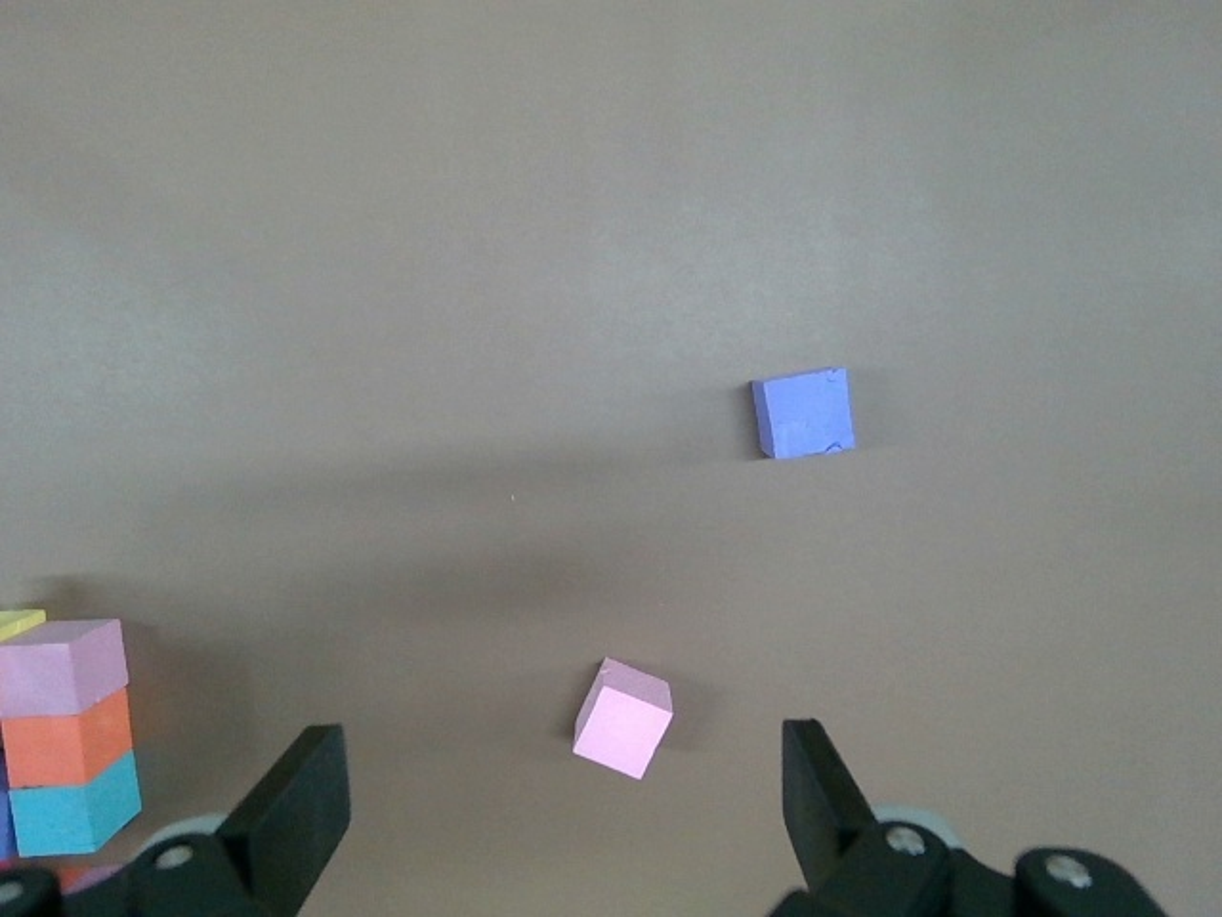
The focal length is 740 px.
Suppose the picture is spun 180°: on which side of the purple block located at 62,667 does the pink block located at 625,715 land, right or left?
(A) right (B) left
B

To tow the orange block located at 48,749 farther from the pink block located at 625,715, which way should the robot drag it, left or right?
(A) right (B) left
B

